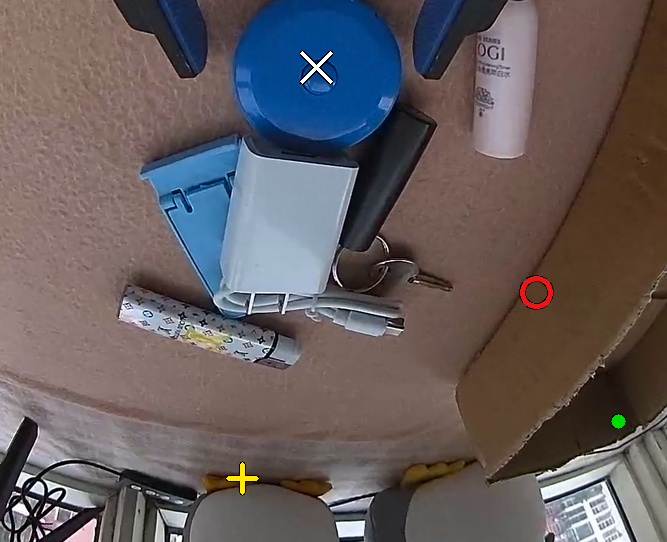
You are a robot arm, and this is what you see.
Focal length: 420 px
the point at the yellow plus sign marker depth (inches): 12.3
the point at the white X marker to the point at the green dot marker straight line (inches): 12.2
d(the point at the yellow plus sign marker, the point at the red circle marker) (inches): 10.4
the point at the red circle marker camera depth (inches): 7.2
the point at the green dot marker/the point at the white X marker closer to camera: point at the white X marker
